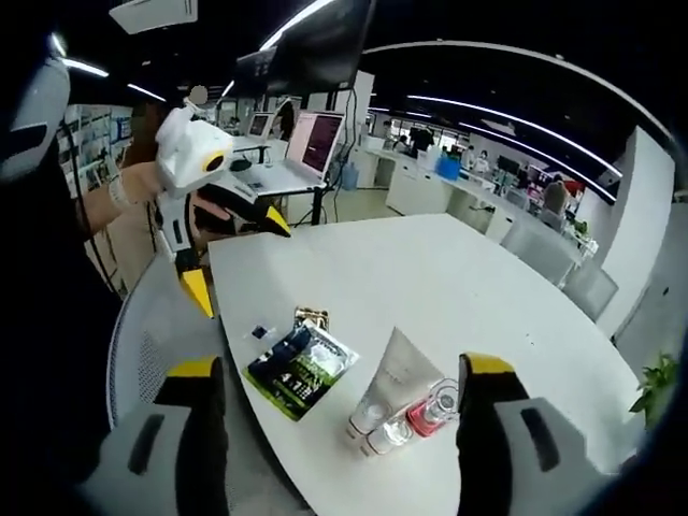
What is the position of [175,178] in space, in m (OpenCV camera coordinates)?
(-0.152, -0.072, 0.157)

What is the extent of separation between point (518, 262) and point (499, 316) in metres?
0.52

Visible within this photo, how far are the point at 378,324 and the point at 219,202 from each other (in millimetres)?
348

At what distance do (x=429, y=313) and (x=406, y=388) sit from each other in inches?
13.07

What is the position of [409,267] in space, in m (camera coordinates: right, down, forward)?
(0.188, 0.027, 0.619)

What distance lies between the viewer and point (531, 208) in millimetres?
2759

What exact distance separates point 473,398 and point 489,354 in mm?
435

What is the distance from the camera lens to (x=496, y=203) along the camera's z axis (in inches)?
80.55

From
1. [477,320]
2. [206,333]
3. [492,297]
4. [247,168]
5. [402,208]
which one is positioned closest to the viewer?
[206,333]

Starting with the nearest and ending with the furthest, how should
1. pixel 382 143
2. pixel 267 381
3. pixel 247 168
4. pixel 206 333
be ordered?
1. pixel 267 381
2. pixel 206 333
3. pixel 247 168
4. pixel 382 143

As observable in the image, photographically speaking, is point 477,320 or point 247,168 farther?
point 247,168

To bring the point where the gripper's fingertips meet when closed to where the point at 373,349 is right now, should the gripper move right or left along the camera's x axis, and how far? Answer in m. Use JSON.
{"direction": "right", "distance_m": 0.043}

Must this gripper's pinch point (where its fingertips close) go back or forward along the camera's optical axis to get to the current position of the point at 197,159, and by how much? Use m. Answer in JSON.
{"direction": "forward", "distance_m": 0.030}

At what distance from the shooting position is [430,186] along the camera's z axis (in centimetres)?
260.6

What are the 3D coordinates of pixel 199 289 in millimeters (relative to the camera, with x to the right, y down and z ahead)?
(-132, 30, 179)

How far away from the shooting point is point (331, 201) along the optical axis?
10.298ft

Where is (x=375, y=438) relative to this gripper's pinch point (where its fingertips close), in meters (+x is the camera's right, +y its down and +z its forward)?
(0.021, 0.117, 0.036)

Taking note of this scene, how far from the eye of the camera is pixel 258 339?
348 millimetres

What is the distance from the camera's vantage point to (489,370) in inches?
3.05

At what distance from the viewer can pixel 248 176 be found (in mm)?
697

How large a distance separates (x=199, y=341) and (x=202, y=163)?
296 millimetres

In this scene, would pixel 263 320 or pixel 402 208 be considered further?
pixel 402 208

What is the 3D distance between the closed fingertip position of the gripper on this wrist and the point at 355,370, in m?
0.24

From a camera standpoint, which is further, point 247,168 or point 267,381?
point 247,168

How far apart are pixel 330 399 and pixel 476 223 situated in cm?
370.7

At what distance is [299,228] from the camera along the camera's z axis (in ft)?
2.31

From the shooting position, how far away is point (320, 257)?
58.6cm
